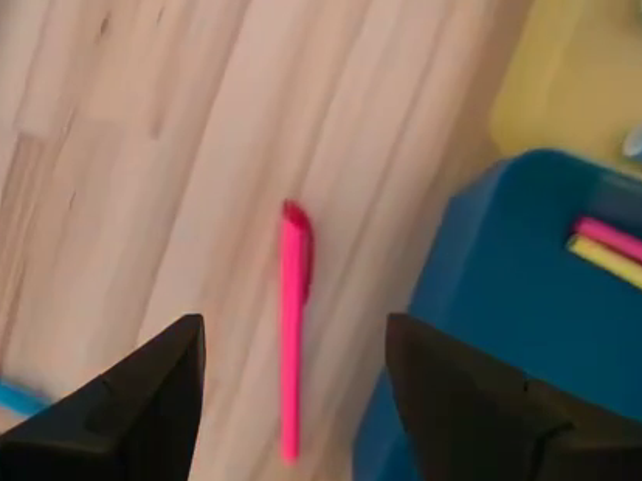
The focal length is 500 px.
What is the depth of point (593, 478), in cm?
5.1
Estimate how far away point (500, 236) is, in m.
0.25
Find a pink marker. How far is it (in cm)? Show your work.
Pixel: (292, 326)
Endpoints: (296, 202), (296, 461)
Span in pixels = 461 - 202 = 259 px
Actual span ≈ 13.8 cm
Depth = focal length * actual span / span in pixels = 500 * 13.8 / 259 = 26.6 cm
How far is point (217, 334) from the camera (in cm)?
26.6
